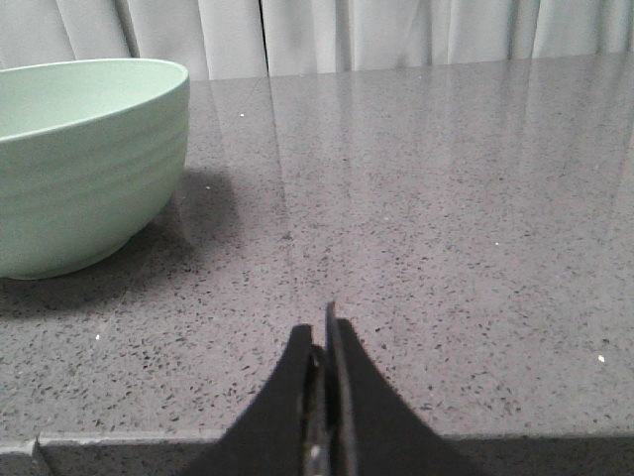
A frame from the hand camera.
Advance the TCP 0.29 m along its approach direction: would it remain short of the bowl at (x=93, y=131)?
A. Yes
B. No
B. No

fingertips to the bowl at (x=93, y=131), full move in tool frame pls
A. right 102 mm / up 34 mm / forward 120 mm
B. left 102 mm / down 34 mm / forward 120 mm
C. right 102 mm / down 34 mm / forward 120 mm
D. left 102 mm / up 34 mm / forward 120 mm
D. left 102 mm / up 34 mm / forward 120 mm

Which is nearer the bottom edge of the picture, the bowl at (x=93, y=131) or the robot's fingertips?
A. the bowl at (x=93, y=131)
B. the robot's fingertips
B. the robot's fingertips

